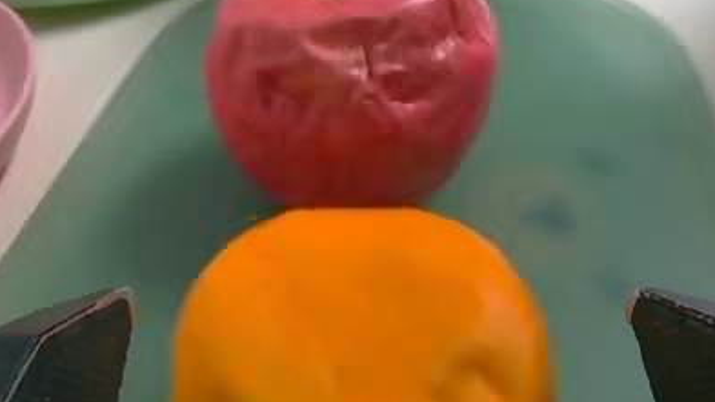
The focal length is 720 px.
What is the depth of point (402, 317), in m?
0.110
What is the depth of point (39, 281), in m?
0.200
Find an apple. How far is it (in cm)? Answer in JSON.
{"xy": [353, 50], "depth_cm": 16.5}
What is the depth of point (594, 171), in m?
0.218
